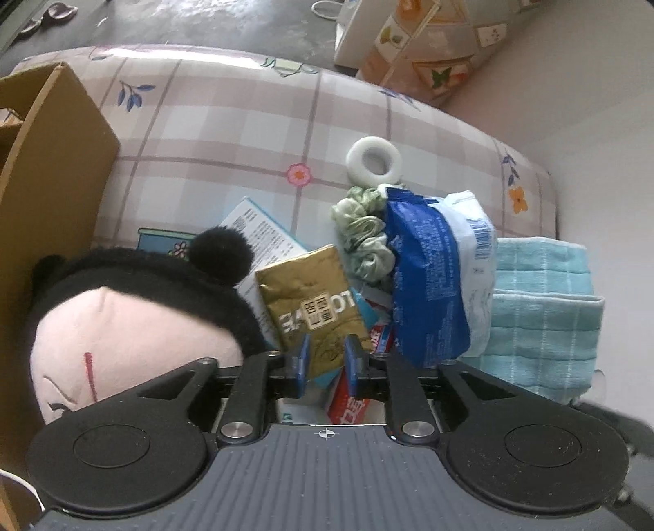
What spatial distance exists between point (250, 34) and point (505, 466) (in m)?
1.03

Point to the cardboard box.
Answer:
(53, 172)

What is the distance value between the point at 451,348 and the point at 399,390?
14.9cm

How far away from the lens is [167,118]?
214mm

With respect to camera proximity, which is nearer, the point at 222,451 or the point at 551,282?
the point at 222,451

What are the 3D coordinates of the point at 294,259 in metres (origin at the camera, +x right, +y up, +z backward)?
(-0.019, 0.006, -0.172)

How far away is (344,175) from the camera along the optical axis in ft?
0.80

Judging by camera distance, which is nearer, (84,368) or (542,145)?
(84,368)

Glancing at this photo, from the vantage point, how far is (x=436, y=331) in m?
0.20

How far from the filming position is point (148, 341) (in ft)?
0.35

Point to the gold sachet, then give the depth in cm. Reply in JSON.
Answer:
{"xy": [313, 311], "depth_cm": 17.1}

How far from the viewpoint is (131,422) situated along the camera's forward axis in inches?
2.09

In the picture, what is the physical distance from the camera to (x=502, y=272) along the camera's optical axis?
9.44 inches

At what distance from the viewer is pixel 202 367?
0.09m

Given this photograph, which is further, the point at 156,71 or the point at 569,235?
the point at 569,235

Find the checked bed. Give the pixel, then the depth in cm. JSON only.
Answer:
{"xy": [229, 135], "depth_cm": 22.3}

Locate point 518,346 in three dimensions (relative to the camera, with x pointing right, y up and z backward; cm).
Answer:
(16.5, -6.7, -22.3)

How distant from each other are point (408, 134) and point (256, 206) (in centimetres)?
16.1

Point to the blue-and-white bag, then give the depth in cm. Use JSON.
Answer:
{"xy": [429, 278], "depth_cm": 18.3}

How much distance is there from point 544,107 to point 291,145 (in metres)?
0.40

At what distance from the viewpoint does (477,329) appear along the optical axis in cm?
21.6
